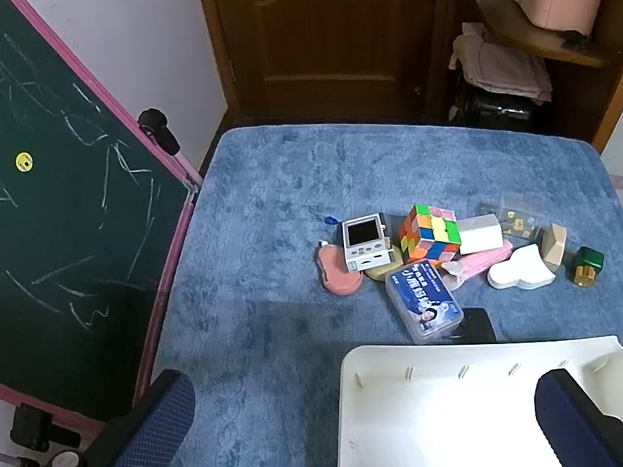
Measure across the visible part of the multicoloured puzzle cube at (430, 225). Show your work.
Actual span ~ 6.0 cm
Opposite edges: (428, 258), (432, 207)
Span in the image = sqrt((432 - 428)**2 + (258 - 207)**2) = 51 px
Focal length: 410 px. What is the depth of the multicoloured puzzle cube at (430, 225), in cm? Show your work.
Depth = focal length * actual span / span in the image = 410 * 6.0 / 51 = 48.2 cm
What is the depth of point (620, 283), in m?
0.47
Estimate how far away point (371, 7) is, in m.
1.21
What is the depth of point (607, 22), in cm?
69.5
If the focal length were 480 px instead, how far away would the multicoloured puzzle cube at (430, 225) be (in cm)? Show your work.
Depth = focal length * actual span / span in the image = 480 * 6.0 / 51 = 56.5 cm
